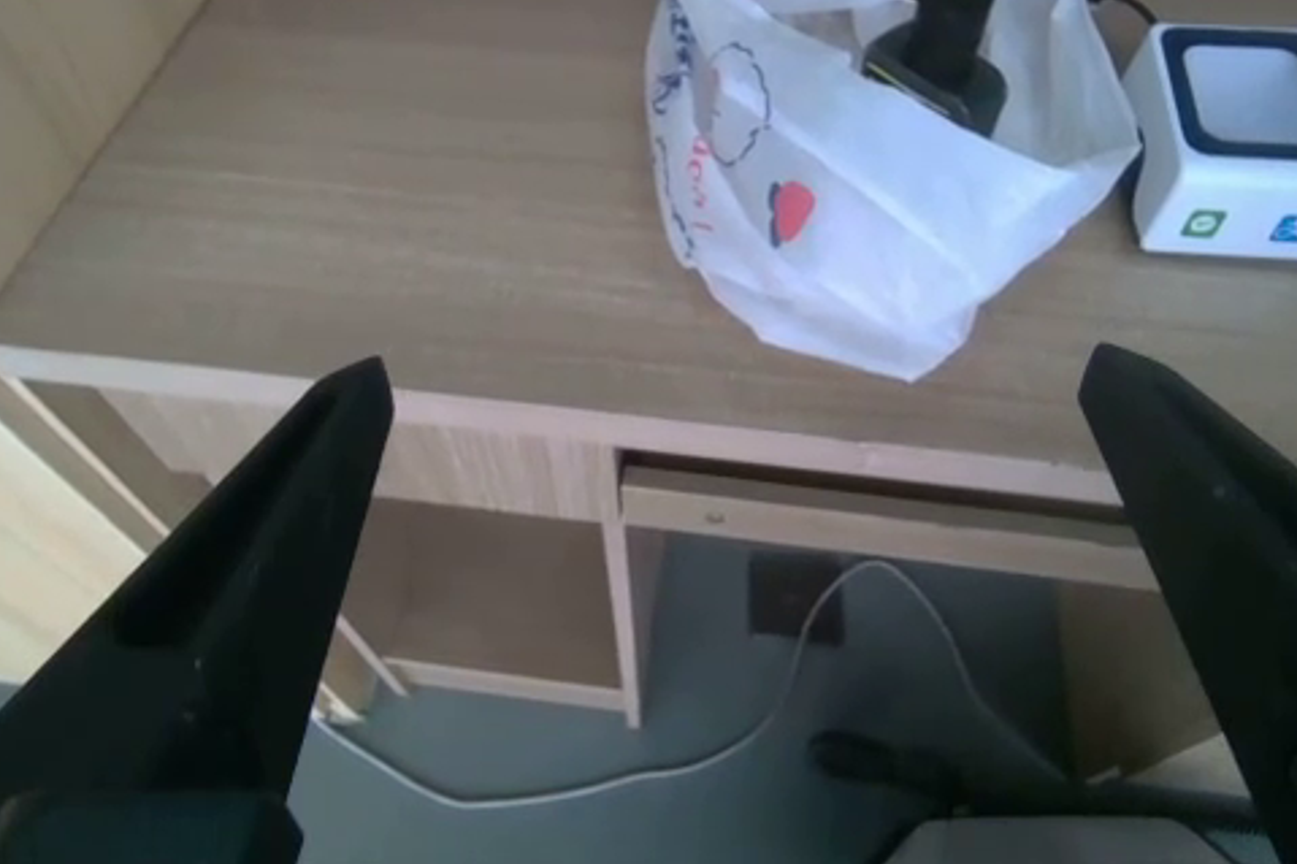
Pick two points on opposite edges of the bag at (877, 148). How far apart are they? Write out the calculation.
True span ≈ 22.7 cm
Endpoints: (651, 148), (1138, 148)
Span in pixels = 1138 − 651 = 487 px
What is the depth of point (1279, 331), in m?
0.441
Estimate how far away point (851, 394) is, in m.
0.414
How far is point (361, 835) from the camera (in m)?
0.935
